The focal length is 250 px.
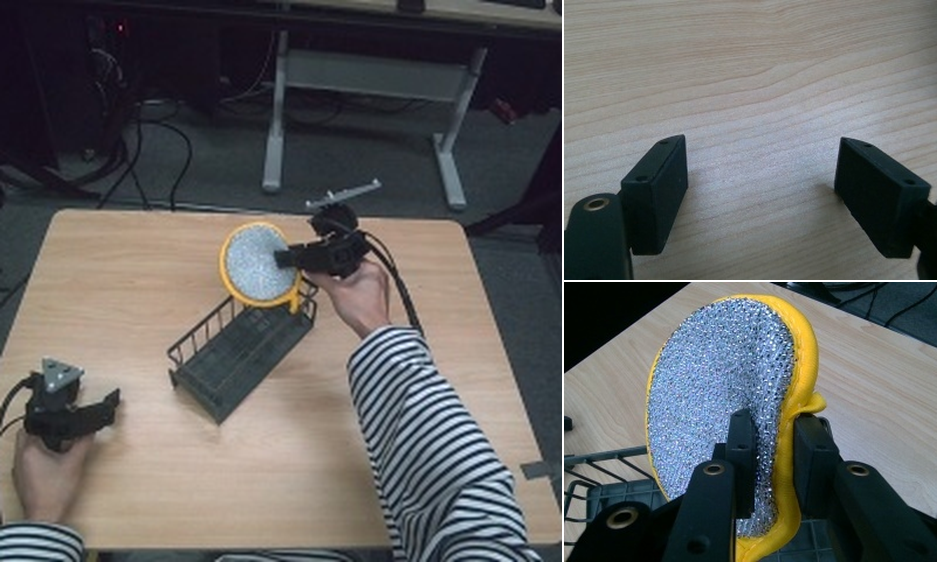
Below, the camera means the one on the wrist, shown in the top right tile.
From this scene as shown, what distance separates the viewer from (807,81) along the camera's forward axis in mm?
142

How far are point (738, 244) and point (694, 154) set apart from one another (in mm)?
43

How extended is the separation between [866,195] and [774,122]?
0.060 metres

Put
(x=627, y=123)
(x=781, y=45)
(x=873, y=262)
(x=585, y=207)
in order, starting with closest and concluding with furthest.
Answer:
(x=585, y=207)
(x=873, y=262)
(x=627, y=123)
(x=781, y=45)

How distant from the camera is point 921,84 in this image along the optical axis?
0.146 m

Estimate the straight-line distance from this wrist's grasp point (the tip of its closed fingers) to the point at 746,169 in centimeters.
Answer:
0.8

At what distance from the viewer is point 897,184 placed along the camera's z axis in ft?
0.215

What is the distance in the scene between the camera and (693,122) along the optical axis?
0.124 metres

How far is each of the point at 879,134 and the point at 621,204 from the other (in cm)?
11.8

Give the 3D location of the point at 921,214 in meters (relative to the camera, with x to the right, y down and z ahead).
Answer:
(0.043, 0.019, 0.065)

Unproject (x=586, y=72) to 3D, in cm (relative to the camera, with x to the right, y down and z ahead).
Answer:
(-9.0, -3.7, 13.4)

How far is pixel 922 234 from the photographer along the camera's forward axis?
0.210 feet

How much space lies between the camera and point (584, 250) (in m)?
0.048

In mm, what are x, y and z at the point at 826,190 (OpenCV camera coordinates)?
(33, 22, 112)

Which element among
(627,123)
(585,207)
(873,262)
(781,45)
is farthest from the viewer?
(781,45)

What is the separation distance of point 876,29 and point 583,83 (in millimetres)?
180

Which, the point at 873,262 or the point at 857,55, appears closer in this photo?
the point at 873,262

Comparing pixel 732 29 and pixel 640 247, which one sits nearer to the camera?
pixel 640 247

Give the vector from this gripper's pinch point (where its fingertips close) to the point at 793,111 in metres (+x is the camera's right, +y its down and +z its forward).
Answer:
(0.018, -0.022, 0.017)

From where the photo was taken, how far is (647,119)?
4.83 inches

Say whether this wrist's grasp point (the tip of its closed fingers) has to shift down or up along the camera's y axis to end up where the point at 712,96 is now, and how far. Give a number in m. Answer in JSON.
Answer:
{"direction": "up", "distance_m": 0.031}

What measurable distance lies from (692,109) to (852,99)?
3.33 inches

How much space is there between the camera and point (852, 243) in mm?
102

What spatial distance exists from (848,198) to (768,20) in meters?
0.126

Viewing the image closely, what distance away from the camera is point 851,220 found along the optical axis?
10.7 centimetres

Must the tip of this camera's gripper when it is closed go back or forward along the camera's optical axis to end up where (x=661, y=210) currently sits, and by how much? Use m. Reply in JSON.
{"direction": "back", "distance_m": 0.045}

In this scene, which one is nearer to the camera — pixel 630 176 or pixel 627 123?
pixel 630 176
